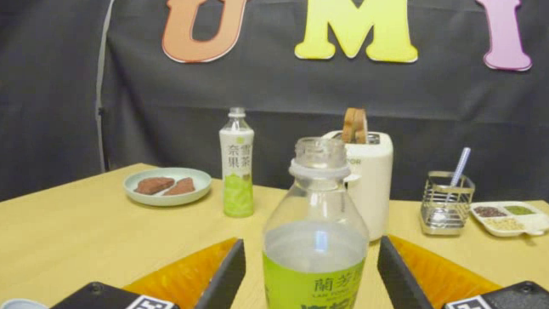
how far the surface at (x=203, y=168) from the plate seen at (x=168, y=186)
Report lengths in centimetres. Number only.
18.8
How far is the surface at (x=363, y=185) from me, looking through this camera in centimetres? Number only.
35.6
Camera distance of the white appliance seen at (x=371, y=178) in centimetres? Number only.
35.6
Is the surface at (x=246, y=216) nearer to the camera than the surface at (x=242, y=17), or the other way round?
surface at (x=246, y=216)
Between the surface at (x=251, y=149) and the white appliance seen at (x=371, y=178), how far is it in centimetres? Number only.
21.5
